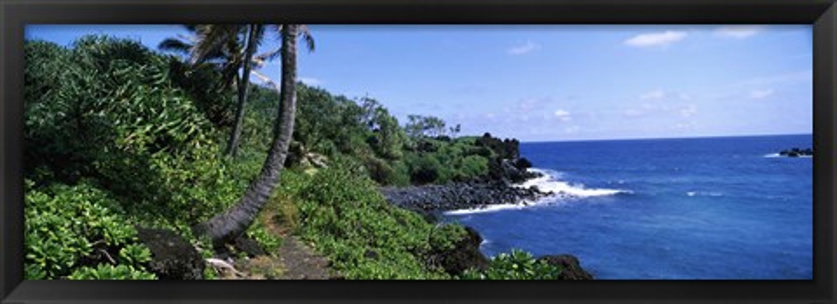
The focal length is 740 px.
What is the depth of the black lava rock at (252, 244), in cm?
419.5
